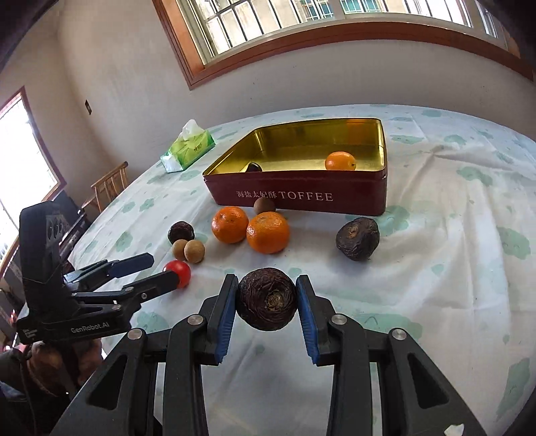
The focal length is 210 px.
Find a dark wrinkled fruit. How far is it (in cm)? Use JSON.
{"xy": [267, 303], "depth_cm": 10.4}
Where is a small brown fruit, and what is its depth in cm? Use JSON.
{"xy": [194, 249], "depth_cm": 21.4}
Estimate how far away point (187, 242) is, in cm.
22.0
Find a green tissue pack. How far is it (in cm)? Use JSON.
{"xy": [194, 141], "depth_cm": 49.2}
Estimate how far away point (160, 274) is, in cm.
15.8
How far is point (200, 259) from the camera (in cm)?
21.8
